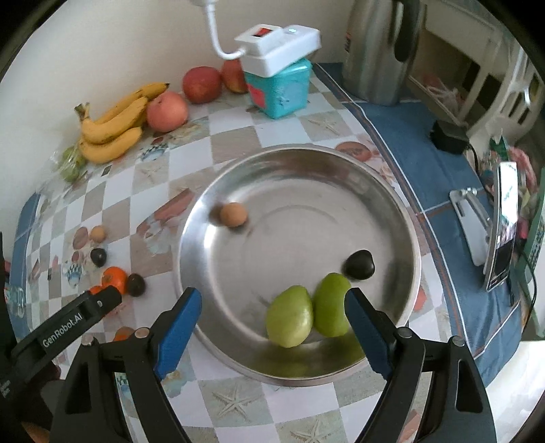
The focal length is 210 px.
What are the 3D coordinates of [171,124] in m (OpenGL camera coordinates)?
(-0.162, 0.178, -0.277)

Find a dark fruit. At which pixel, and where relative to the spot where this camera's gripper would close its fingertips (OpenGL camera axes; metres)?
(358, 264), offset (0.080, 0.008, -0.052)

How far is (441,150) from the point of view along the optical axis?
245 mm

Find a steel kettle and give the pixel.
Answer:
(374,51)

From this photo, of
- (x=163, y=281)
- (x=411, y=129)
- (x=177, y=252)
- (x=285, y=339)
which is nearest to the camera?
(x=285, y=339)

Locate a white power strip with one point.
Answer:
(279,44)

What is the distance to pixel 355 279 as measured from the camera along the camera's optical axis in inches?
7.61

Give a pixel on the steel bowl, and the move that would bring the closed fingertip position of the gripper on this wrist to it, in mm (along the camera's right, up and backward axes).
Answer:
(402, 238), offset (129, 32, -50)

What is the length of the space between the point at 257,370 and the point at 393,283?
14.9 centimetres

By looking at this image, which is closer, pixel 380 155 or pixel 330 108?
pixel 380 155

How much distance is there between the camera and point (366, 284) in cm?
19.0

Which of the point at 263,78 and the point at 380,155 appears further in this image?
the point at 380,155

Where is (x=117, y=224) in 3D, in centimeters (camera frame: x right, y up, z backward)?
(-22.3, 1.5, -24.2)

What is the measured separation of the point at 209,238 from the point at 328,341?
0.523ft

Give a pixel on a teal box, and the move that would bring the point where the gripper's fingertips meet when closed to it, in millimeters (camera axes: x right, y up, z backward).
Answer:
[279,88], offset (9, 229, -99)

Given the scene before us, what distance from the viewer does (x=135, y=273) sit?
217 millimetres

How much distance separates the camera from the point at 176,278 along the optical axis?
178 millimetres

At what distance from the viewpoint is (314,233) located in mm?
216

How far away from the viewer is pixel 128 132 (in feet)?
0.892

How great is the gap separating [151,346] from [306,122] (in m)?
0.315

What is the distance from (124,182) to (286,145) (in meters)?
0.258

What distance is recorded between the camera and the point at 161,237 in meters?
0.229

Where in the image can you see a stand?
(466,224)
